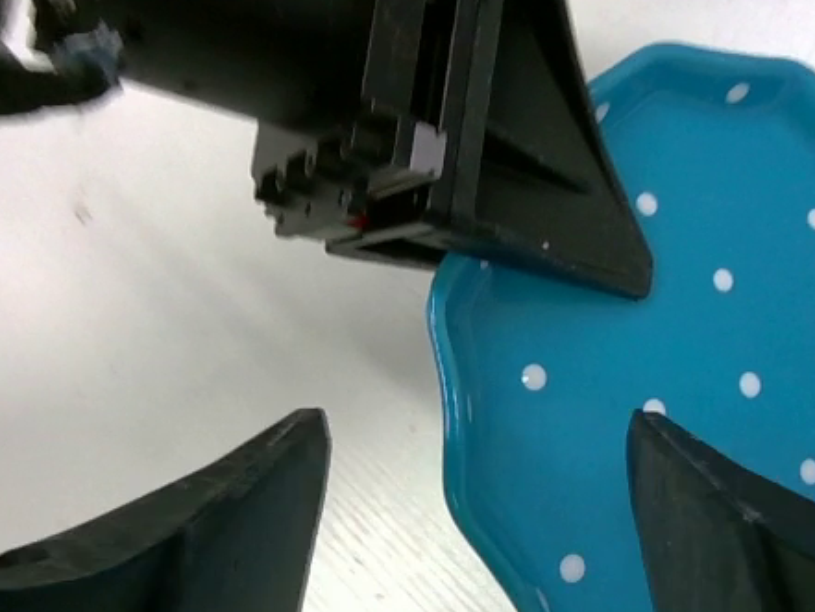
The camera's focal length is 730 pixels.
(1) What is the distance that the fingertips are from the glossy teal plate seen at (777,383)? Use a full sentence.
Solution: Measured at the fingertips, my distance to the glossy teal plate seen at (777,383) is 4.5 inches.
